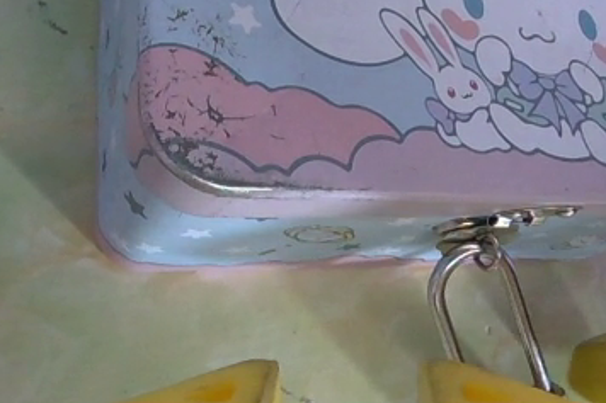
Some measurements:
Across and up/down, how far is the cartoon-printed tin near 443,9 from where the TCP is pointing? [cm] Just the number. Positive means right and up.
1.9, 2.8

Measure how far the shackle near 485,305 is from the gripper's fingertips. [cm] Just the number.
12.5

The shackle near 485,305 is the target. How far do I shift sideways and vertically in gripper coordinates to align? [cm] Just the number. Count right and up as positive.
4.3, -7.5

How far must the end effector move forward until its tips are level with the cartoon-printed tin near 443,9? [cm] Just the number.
7.0

